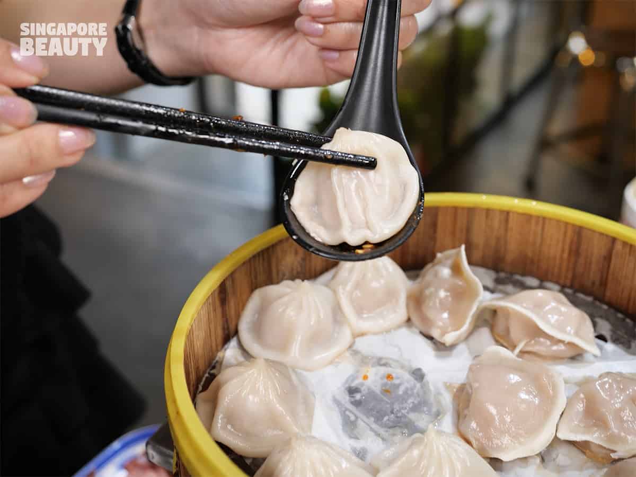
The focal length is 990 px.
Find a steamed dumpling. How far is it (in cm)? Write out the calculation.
Position in the image: (357, 193)
Opposite edges: (299, 220), (412, 166)
Size in the image = sqrt((412 - 299)**2 + (220 - 166)**2) = 125 px
Physical size ~ 5.7 cm
Distance from the camera = focal length * physical size / size in the image = 990 * 5.7 / 125 = 45.1 cm
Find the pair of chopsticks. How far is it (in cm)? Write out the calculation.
Position in the image: (182, 126)
Opposite edges: (15, 90), (376, 161)
Size in the image = sqrt((376 - 15)**2 + (161 - 90)**2) = 368 px
Physical size ~ 14.0 cm
Distance from the camera = focal length * physical size / size in the image = 990 * 14.0 / 368 = 37.7 cm
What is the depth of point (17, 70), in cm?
36.1
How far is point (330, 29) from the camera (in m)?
0.496
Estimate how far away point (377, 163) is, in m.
0.450
